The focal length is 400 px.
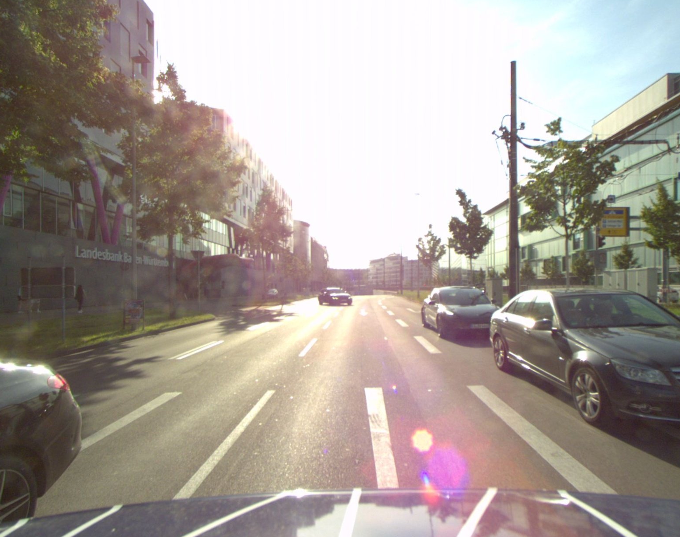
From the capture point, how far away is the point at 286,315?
23463mm

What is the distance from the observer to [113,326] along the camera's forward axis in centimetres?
1743

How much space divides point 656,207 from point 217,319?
24086mm

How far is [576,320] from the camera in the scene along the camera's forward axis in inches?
257

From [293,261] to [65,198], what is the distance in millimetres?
24838

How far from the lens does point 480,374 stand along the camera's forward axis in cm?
711

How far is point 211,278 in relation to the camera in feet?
188

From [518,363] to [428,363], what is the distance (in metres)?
2.60

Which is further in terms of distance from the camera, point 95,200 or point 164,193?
point 95,200

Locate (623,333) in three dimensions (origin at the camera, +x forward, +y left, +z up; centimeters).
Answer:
(537, -399, -91)

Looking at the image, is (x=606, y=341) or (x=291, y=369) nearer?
(x=606, y=341)

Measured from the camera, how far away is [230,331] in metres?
15.9

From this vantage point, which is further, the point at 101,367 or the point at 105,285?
the point at 105,285

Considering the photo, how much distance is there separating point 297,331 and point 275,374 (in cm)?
756

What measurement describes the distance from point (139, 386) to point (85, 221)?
30.2 m

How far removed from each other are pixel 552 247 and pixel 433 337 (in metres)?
76.3

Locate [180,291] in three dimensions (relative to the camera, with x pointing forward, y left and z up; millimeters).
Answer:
(50442, 19581, -3054)

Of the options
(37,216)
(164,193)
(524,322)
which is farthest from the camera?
(37,216)

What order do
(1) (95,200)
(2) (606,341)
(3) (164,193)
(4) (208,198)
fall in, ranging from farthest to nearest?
1. (1) (95,200)
2. (3) (164,193)
3. (4) (208,198)
4. (2) (606,341)

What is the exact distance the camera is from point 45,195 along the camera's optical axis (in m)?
28.3

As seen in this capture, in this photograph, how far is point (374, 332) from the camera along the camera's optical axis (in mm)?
13880

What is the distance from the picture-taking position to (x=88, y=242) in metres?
30.3

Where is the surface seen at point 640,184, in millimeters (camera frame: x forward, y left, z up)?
(52556, -40651, 11303)
